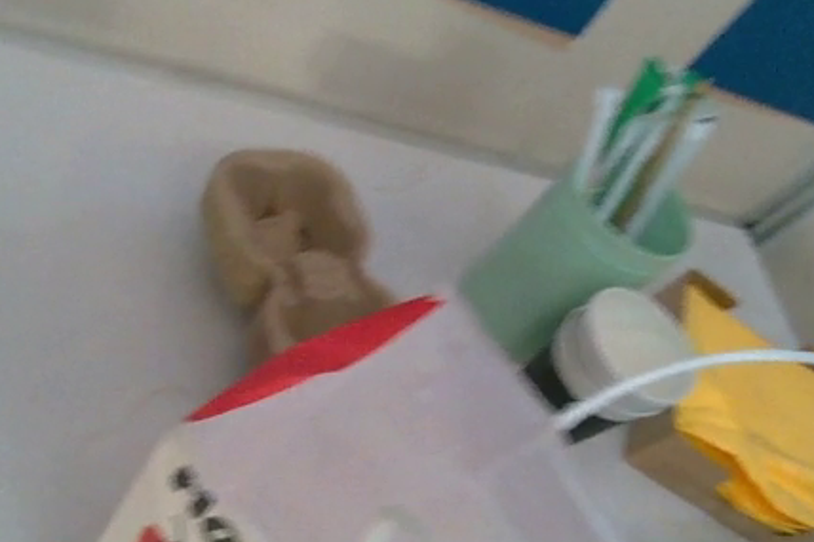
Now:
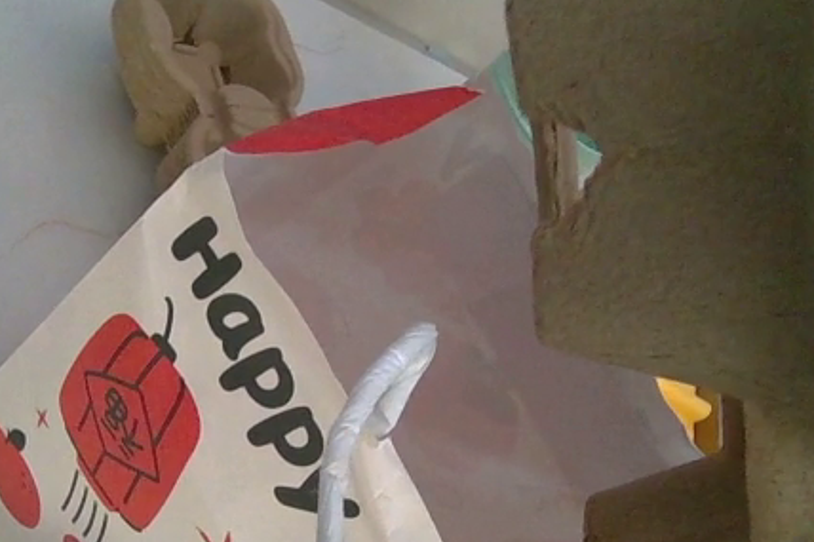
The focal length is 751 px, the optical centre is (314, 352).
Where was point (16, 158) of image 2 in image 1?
[131, 339]
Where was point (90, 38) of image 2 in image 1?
[189, 223]
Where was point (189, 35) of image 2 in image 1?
[270, 207]
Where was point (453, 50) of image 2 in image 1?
[539, 156]
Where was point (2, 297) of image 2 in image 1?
[124, 461]
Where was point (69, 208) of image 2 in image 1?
[177, 375]
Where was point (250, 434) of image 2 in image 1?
out of view
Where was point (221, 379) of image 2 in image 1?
out of view
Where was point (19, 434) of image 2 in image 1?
out of view
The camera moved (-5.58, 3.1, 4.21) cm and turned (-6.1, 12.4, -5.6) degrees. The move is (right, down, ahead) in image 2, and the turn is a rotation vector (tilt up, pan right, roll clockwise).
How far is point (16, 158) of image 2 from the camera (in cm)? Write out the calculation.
Same point in image 1: (131, 339)
Lens distortion: small
With the camera's turn undone = (131, 339) rotated by (6.1, -12.4, 5.6) degrees = (-50, 226)
Disparity in y = 226 - 158 = 68 px
Pixels from centre = 226 - 352 = -126 px
Depth = (focal length * move down - pixels from centre * move ahead) / disparity = (751 * 3.1 - (-126) * 4.21) / 68 = (2328.1 - (-530.46)) / 68 = 2858.56 / 68 = 42.0 cm
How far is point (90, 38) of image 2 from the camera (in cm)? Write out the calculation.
Same point in image 1: (189, 223)
Lens distortion: small
With the camera's turn undone = (189, 223) rotated by (6.1, -12.4, 5.6) degrees = (26, 107)
Disparity in y = 107 - 38 = 69 px
Pixels from centre = 107 - 352 = -245 px
Depth = (focal length * move down - pixels from centre * move ahead) / disparity = (751 * 3.1 - (-245) * 4.21) / 69 = (2328.1 - (-1031.45)) / 69 = 3359.55 / 69 = 48.7 cm
